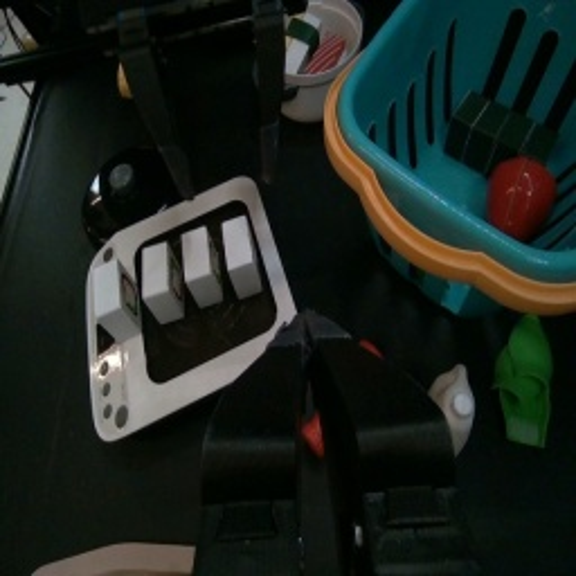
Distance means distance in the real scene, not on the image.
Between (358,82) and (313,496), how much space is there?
219 millimetres

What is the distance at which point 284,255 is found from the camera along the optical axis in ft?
1.108

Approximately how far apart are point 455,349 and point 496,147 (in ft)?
0.484

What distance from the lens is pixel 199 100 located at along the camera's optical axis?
17.62 inches

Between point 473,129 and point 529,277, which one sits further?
point 473,129

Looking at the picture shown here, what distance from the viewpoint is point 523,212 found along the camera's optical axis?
0.920 feet

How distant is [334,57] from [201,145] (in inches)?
6.61

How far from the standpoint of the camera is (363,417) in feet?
0.255

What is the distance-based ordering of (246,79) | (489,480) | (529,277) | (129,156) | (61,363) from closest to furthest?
1. (529,277)
2. (489,480)
3. (61,363)
4. (129,156)
5. (246,79)

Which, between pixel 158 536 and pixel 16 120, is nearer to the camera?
pixel 158 536

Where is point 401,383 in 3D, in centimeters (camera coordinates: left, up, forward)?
(-2.8, -1.8, 8.9)

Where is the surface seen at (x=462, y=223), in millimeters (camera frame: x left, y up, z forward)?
(-94, 25, 191)

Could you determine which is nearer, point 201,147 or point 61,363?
point 61,363

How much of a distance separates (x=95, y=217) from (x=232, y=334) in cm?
20.0

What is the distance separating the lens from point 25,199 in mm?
407

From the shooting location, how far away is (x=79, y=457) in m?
0.282

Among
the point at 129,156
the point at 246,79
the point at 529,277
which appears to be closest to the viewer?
the point at 529,277

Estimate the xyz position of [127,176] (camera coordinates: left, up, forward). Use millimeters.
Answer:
(166, 84, 358)

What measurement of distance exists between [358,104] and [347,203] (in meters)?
0.115

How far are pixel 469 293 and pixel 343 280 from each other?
0.344 ft

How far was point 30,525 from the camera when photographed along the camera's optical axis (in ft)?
0.869

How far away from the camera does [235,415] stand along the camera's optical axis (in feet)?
0.253

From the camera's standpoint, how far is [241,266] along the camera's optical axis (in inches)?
10.37
